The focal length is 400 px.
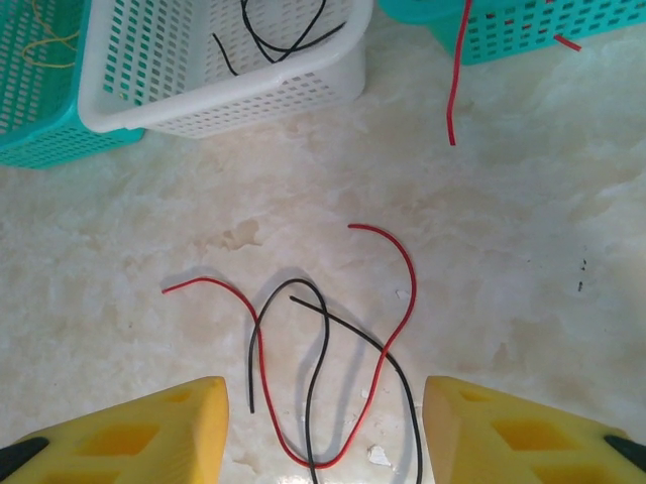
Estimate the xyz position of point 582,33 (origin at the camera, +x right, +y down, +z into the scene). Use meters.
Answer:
(0.179, -0.147, 0.271)

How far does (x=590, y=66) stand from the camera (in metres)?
0.277

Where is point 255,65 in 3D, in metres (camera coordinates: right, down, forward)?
(-0.068, -0.183, 0.398)

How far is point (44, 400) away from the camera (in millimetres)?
432

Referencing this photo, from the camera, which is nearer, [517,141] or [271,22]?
[517,141]

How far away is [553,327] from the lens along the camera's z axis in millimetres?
252

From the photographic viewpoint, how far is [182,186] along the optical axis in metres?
0.415

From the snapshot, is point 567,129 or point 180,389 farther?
point 567,129

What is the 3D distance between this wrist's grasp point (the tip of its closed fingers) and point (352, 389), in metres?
0.217

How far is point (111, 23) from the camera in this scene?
36.3 centimetres

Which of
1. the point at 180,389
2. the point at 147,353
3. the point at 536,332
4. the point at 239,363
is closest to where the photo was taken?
the point at 180,389

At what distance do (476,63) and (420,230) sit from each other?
0.139 meters

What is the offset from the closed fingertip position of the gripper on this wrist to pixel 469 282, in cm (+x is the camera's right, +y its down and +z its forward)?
(10.3, -1.0, 18.6)

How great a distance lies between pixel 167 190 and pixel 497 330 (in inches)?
13.57

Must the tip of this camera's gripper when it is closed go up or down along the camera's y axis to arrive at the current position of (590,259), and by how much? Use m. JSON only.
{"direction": "up", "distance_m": 0.027}

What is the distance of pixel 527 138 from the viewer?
284 mm

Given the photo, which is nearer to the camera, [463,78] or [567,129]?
[567,129]

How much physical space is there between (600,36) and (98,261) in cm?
50.7

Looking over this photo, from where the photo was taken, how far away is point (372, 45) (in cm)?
35.5

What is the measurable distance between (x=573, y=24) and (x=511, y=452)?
296mm

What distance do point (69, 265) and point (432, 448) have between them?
0.497m

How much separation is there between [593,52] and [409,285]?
210 mm

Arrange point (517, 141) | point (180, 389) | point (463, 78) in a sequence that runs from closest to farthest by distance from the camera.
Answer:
point (180, 389) < point (517, 141) < point (463, 78)

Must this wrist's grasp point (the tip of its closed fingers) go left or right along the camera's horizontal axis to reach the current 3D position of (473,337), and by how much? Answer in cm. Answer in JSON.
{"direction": "right", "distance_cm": 10.2}

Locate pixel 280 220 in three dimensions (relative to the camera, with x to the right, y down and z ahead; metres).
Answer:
(-0.039, -0.023, 0.355)

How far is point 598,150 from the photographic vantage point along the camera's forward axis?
0.263 m

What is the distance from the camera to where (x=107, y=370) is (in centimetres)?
40.3
